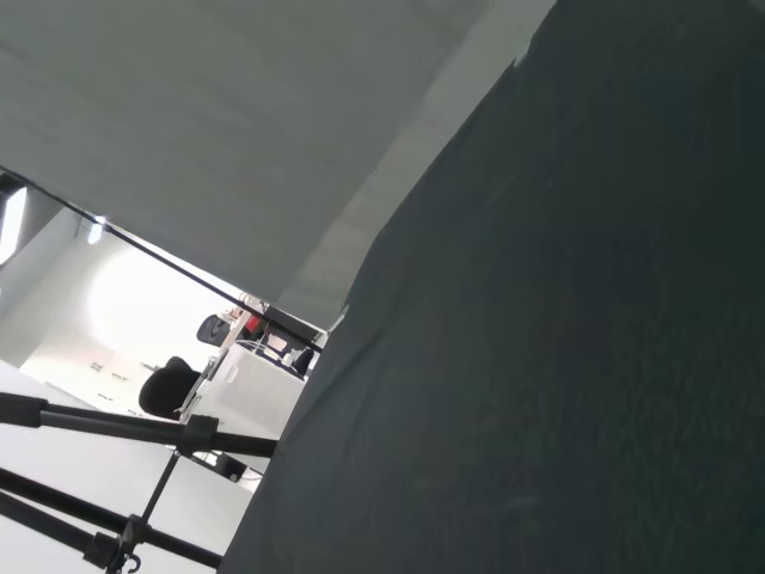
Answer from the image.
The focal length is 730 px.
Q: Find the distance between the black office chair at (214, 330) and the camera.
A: approx. 8606 millimetres
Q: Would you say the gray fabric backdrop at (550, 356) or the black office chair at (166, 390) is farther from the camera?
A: the black office chair
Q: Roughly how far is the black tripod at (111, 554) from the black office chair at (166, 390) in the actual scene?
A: approx. 2846 millimetres
